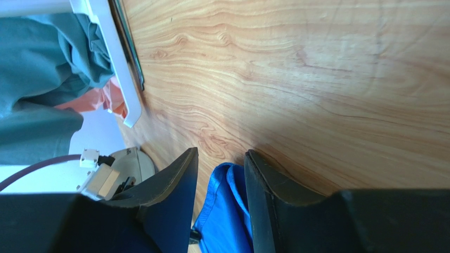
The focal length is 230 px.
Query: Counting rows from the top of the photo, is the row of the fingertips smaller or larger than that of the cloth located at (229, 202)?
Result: Smaller.
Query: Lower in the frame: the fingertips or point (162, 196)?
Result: Point (162, 196).
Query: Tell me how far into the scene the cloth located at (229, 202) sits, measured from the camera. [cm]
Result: Roughly 17.5 cm.
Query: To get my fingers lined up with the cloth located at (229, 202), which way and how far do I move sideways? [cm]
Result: Right by 0.6 cm.
